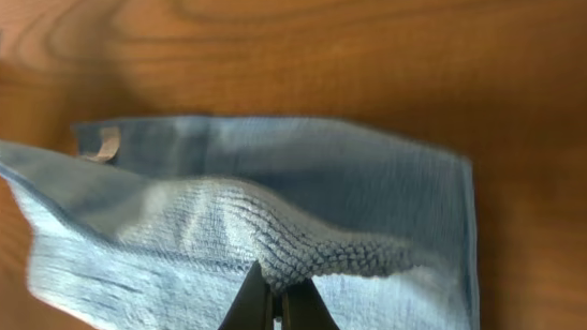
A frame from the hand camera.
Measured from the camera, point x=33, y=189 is 21.5 centimeters away.
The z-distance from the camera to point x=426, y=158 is 15.3 centimeters.
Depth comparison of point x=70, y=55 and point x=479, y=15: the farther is point x=70, y=55.
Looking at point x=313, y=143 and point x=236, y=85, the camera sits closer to point x=313, y=143.
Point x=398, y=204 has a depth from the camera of 15.5 centimeters.
